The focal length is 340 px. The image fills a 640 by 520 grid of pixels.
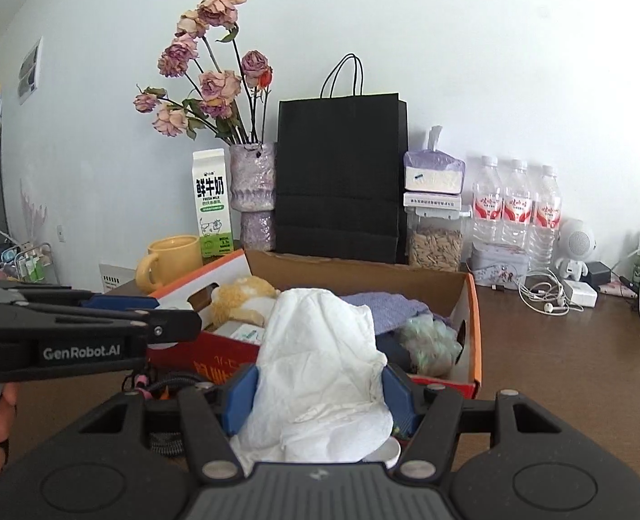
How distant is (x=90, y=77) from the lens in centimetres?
97.7

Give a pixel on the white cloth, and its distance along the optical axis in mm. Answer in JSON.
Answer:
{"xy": [320, 372], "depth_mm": 131}

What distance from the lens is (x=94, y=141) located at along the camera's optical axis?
41.16 inches

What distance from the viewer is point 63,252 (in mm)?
1364

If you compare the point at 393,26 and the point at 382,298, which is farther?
the point at 393,26

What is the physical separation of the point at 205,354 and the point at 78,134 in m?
1.38

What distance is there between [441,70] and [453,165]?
244 millimetres

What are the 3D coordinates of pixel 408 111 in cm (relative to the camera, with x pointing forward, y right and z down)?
(63.6, 18.2, -31.1)

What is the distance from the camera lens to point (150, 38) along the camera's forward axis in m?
0.83

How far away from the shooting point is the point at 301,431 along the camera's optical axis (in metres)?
0.11

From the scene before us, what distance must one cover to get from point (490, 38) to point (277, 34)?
19.18 inches

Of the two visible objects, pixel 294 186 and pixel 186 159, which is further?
pixel 186 159

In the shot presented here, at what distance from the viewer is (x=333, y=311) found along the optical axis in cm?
15.5

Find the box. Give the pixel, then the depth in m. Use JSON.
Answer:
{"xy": [474, 327], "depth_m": 0.264}

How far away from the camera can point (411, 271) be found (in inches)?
16.45

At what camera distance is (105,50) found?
35.98 inches

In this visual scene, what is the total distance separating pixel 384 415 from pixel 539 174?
0.63 meters

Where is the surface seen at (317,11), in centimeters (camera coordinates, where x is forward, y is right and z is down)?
(63.4, -0.6, -58.7)
